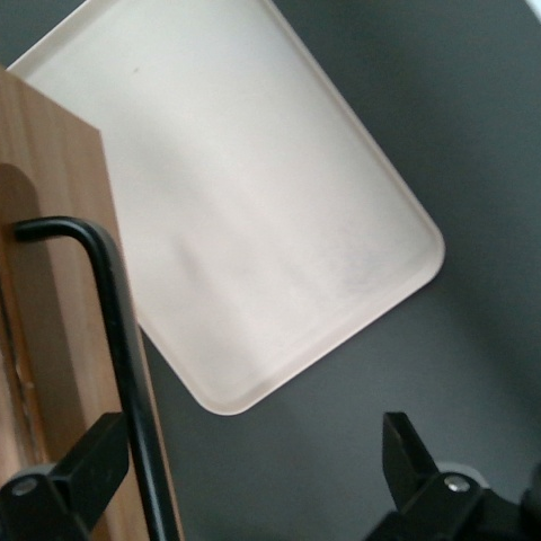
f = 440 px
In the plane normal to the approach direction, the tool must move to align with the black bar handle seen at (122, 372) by 0.046m left and 0.017m up.
